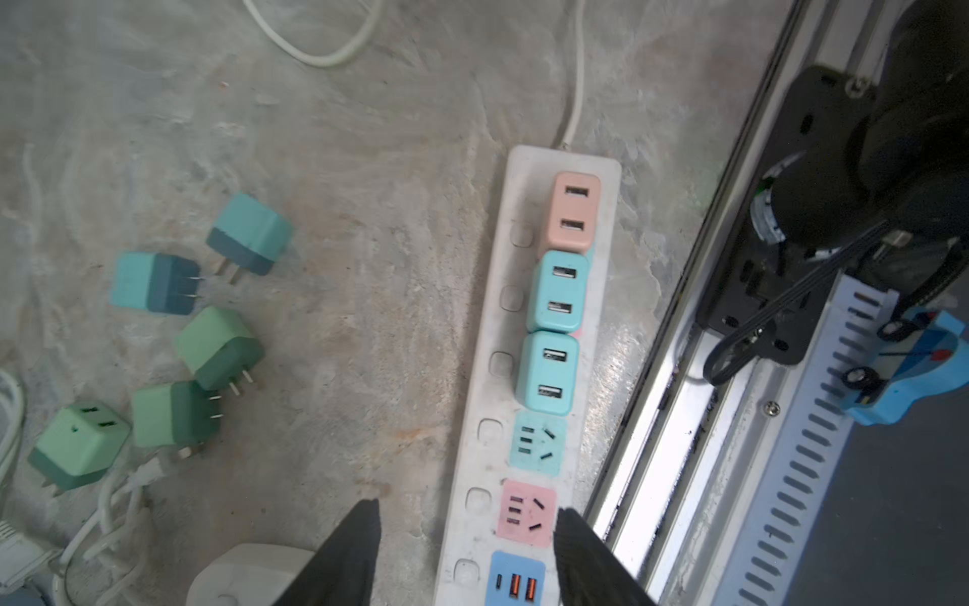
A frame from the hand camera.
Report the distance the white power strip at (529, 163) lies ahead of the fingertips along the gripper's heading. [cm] 19.5 cm
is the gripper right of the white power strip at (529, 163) no
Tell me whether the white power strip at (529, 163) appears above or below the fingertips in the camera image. above
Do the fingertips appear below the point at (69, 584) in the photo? no
